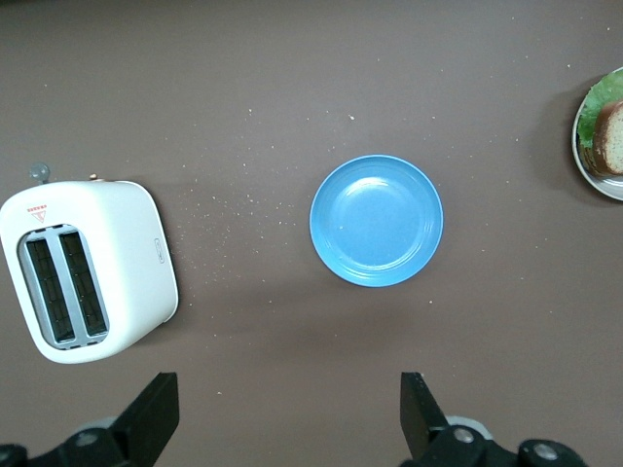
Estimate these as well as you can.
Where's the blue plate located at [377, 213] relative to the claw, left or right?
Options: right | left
right
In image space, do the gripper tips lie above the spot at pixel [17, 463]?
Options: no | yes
yes
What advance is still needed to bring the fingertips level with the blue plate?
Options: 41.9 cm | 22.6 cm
41.9 cm
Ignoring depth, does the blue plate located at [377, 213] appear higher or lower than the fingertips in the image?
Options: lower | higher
higher
